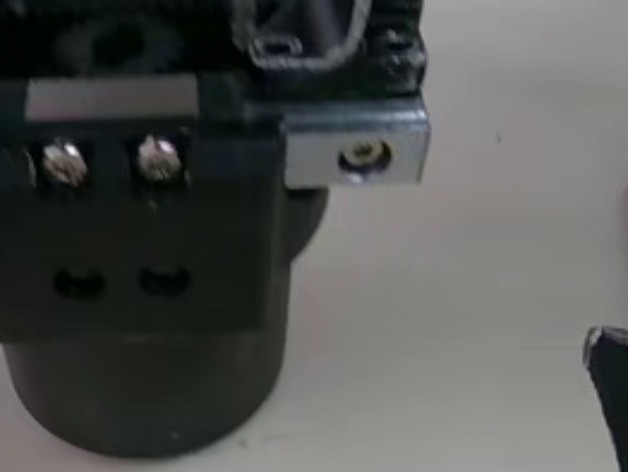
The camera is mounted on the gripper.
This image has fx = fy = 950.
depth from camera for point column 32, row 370 approx. 0.129 m
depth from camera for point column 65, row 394 approx. 0.129 m
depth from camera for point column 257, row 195 approx. 0.100 m
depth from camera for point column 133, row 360 approx. 0.121 m
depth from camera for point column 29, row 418 approx. 0.144 m
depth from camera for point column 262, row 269 approx. 0.108 m
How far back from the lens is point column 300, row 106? approx. 0.104 m
